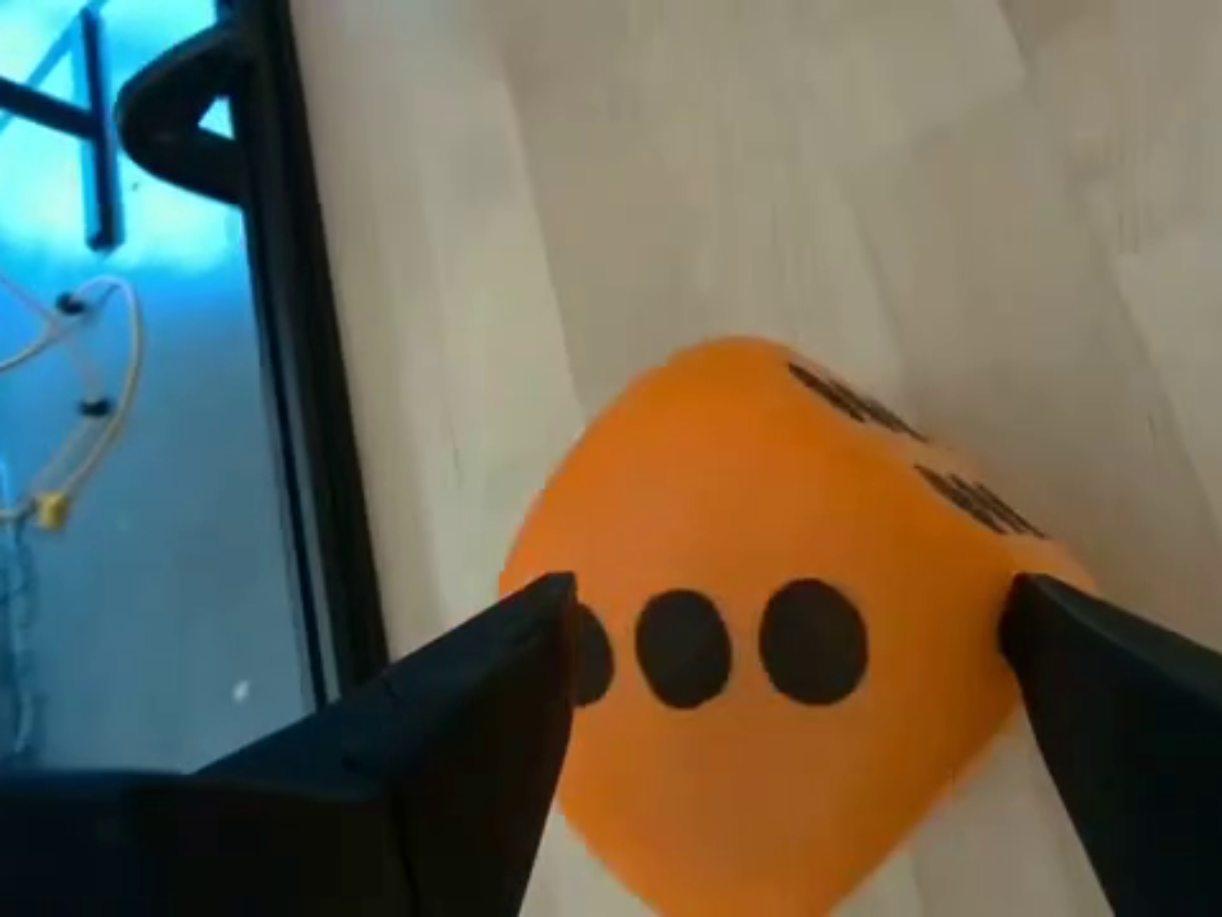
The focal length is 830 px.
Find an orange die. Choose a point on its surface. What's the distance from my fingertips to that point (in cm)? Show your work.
Where the fingertips would meet: at (791, 612), depth ~ 11.0 cm
Orange die: at (770, 666), depth ~ 11.5 cm
Ahead = object depth - fingertip depth = 11.5 - 11.0 = 0.5 cm
Right of the fingertips ~ -0.2 cm
Down from the fingertips ~ 0.9 cm
Straight-line distance = sqrt(ahead**2 + right**2 + down**2) = sqrt(0.5**2 + (-0.2)**2 + 0.9**2) = 1.0 cm
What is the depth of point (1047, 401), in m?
0.18
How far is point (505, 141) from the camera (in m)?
0.27
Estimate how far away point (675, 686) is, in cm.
12.1
